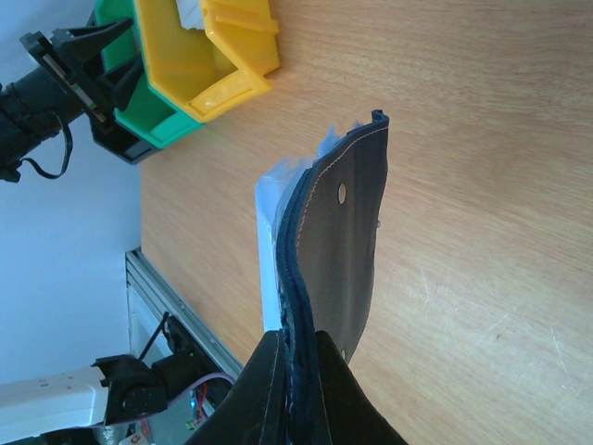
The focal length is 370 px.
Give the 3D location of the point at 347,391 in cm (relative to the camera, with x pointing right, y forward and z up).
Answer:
(0.9, 6.1, -2.9)

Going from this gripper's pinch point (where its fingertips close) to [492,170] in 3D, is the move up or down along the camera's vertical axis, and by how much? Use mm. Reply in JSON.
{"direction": "up", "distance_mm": 64}

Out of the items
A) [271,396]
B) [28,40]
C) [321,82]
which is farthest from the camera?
[28,40]

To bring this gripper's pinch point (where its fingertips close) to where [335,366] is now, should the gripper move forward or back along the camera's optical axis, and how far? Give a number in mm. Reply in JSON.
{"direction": "back", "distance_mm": 26}

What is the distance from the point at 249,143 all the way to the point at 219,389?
36.3 cm

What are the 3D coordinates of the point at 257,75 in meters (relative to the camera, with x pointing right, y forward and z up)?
(-0.031, 0.306, 0.121)

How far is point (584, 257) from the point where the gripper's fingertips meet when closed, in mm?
184

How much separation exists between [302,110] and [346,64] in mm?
60

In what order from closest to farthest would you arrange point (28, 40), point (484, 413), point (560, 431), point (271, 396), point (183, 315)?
point (271, 396) < point (560, 431) < point (484, 413) < point (28, 40) < point (183, 315)

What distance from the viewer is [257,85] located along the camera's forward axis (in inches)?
12.32

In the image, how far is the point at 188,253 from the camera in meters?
0.554

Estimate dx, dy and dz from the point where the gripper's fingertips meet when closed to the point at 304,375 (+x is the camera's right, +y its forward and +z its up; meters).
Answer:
(0.001, -0.024, 0.004)

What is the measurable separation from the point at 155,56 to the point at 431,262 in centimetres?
32.1

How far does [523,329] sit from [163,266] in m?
0.559

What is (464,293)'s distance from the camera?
0.246m

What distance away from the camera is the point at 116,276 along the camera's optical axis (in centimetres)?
77.6

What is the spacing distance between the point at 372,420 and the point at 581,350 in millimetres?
215

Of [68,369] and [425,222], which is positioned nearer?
[425,222]

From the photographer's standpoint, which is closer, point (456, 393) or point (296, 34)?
point (456, 393)

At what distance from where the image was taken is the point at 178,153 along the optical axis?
521 millimetres

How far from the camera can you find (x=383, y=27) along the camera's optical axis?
0.256 metres

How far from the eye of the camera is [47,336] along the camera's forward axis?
73.2cm

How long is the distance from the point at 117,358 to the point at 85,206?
30.4 centimetres

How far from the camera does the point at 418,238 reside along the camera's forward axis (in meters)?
0.265

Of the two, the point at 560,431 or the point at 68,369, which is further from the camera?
the point at 68,369

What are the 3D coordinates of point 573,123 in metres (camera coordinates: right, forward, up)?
(0.145, 0.187, 0.050)

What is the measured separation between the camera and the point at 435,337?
0.880ft
